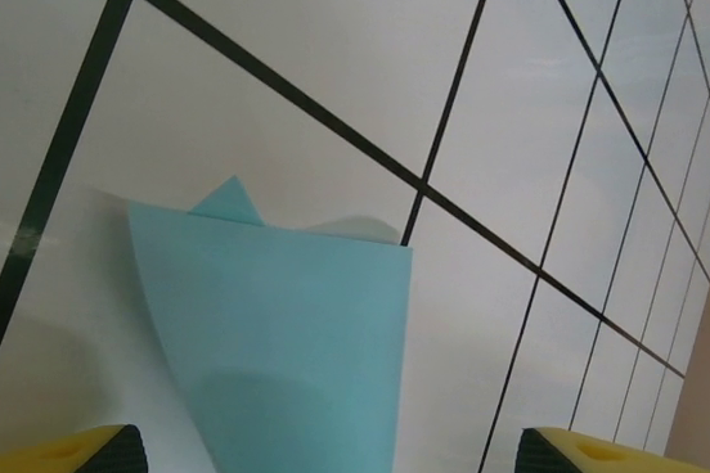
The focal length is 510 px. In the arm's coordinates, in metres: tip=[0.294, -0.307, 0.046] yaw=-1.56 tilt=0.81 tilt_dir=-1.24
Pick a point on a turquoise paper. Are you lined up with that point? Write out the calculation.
Turquoise paper: pixel (281, 324)
Spot straight below the gripper: (219, 385)
Offset right in the picture: about 0.018 m
Offset up in the picture: about 0.011 m
Picture right, in the arm's axes = (cos(yaw), sin(yaw)) = (cos(-1.56), sin(-1.56)) = (0.011, -1.000)
Picture up, in the arm's axes = (-sin(yaw), cos(yaw)) = (1.000, 0.011)
Move = offset right * picture right + offset up * picture up = 0.018 * (0.011, -1.000) + 0.011 * (1.000, 0.011) = (0.011, -0.018) m
Target = tip + move = (0.294, -0.307) + (0.011, -0.018) = (0.305, -0.325) m
Length of the move = sqrt(0.011^2 + (-0.018)^2) = 0.021 m
Lined up (within 0.02 m)? 0.021 >= 0.02, so no
